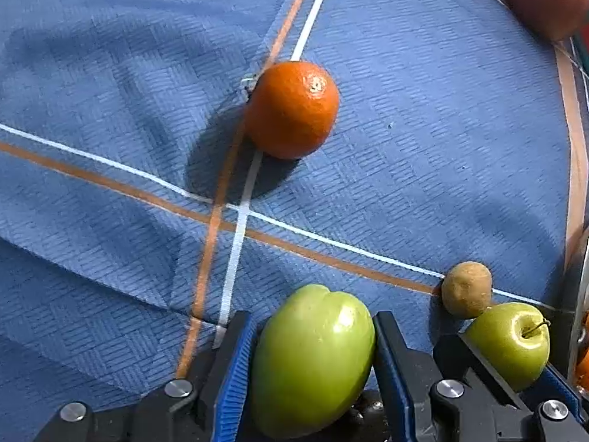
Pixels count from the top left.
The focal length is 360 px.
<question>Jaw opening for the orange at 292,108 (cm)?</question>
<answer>around 3.0 centimeters</answer>
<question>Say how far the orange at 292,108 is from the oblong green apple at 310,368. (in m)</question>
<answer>around 0.080 meters</answer>
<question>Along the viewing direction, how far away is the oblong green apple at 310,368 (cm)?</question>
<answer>around 9.6 centimeters</answer>
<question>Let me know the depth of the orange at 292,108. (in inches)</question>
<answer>around 4.4 inches</answer>
